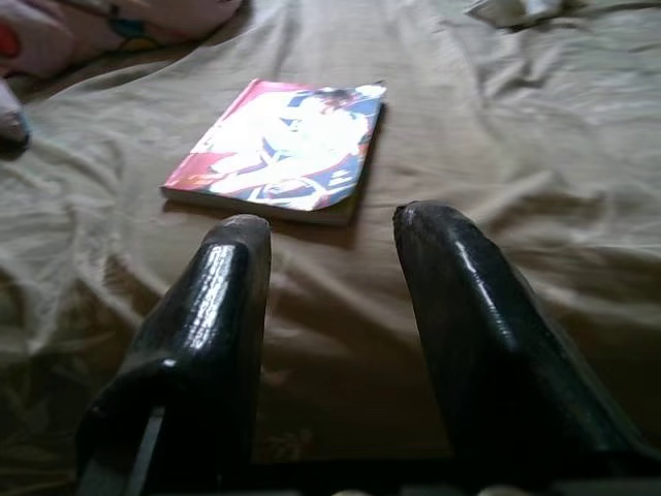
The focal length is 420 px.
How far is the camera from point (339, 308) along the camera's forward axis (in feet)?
0.874

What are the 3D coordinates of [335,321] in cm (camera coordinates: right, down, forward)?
(0.6, 4.9, 26.5)

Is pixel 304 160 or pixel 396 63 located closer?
pixel 304 160

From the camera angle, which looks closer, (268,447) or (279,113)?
(268,447)

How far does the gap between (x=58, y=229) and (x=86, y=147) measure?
0.364ft

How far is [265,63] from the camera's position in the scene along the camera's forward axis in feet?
1.669

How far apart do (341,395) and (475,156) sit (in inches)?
8.91

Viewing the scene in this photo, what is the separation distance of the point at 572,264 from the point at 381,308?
132 millimetres

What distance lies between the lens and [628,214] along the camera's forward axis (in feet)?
0.969

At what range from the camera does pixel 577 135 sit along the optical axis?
37.7 centimetres

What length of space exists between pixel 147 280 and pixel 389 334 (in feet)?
0.535

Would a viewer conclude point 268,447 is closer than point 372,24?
Yes

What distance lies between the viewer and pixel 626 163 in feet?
1.116

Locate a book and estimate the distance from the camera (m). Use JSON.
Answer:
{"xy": [282, 148], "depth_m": 0.354}

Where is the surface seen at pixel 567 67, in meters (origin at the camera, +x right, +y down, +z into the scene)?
(0.292, -0.214, 0.493)

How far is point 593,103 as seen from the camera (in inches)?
16.81

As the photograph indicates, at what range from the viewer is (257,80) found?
46.0cm

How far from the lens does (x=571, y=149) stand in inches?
14.08
